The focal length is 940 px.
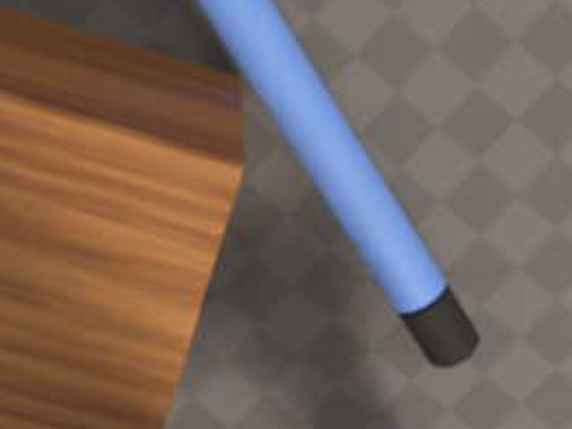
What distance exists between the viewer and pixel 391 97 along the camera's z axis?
162 mm

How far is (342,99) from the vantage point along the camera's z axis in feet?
0.531

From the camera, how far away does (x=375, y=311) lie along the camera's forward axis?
0.174m

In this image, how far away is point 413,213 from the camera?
0.168 metres

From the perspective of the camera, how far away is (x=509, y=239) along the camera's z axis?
0.561 feet
